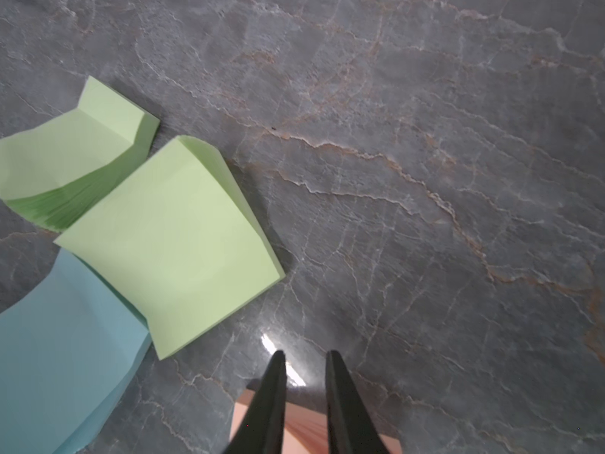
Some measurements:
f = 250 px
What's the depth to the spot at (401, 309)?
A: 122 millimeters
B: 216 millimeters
A
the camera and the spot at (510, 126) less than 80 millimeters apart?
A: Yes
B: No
B
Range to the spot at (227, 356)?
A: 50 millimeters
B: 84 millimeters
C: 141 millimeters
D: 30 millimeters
C
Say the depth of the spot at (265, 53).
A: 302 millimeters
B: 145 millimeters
B
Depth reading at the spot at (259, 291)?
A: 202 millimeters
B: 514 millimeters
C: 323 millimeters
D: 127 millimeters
D
